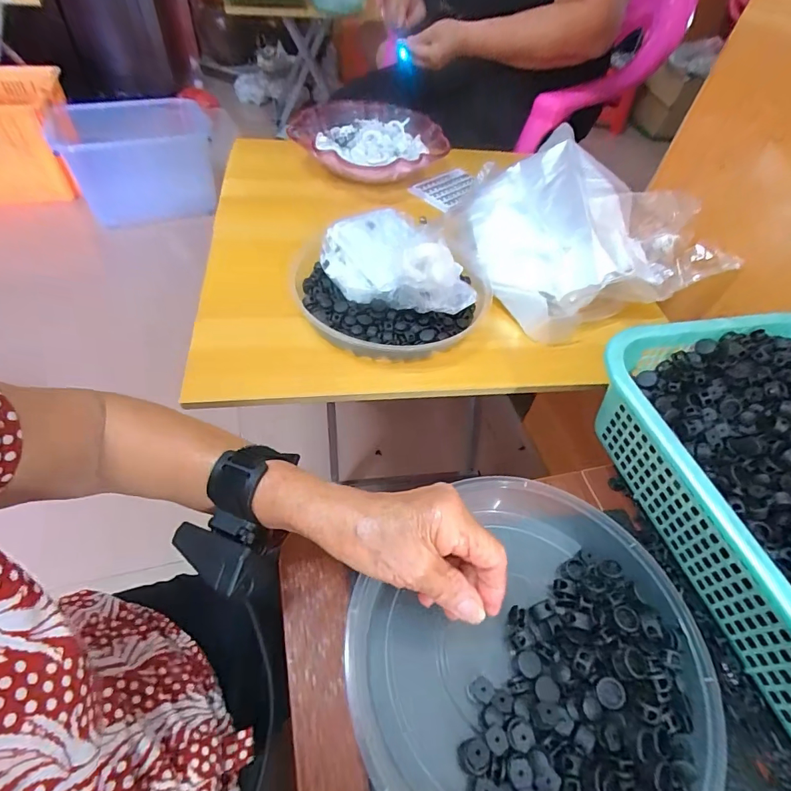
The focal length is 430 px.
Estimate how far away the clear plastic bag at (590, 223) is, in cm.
59.2
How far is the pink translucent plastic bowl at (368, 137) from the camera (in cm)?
75.8
